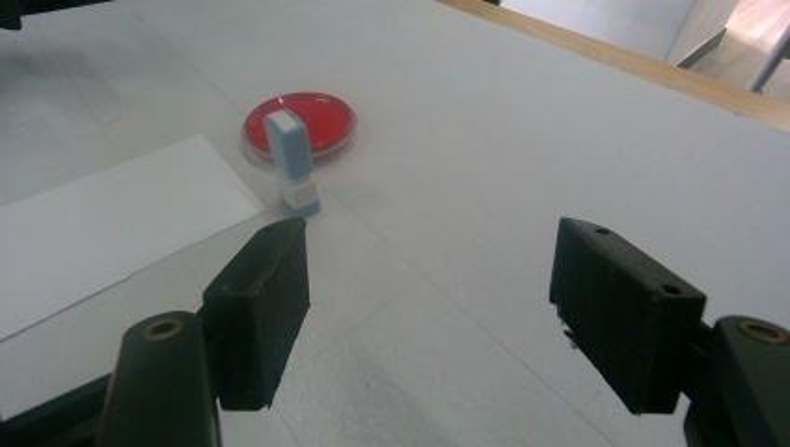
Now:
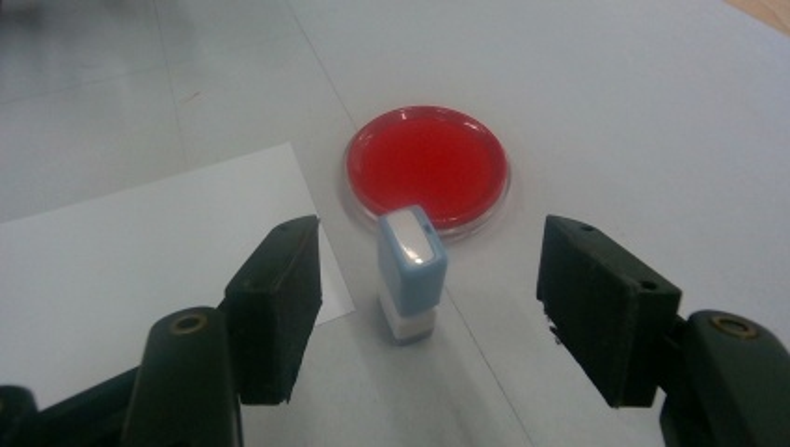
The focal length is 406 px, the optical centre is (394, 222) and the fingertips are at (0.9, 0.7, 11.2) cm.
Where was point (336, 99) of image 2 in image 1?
[229, 104]
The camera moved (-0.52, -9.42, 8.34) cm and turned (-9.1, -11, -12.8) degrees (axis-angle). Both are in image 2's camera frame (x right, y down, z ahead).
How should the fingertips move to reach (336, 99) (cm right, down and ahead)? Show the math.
Same point in image 1: (229, 104)
Lens distortion: small
With the camera's turn undone = (229, 104) rotated by (9.1, 11, 12.8) degrees = (343, 12)
Parallax in y = 12 - 99 = -87 px
Pixels from centre = 12 - 222 = -210 px
Depth = (focal length · move down - pixels from centre · move ahead) / parallax = (406 · (-9.42) - (-210) · 8.34) / (-87) = (-3824.52 - (-1751.4)) / (-87) = -2073.12 / (-87) = 23.8 cm
Right of the camera = (x - centre x) · depth / focal length = (336 - 394) · 23.8 / 406 = -3.4 cm
Down from the camera = (y - centre y) · depth / focal length = (99 - 222) · 23.8 / 406 = -7.2 cm
Offset = (right, down, depth) - fingertips = (-3.4, -7.2, 23.8) - (0.9, 0.7, 11.2) = (-4.3, -7.9, 12.6) cm
Between the fingers? no
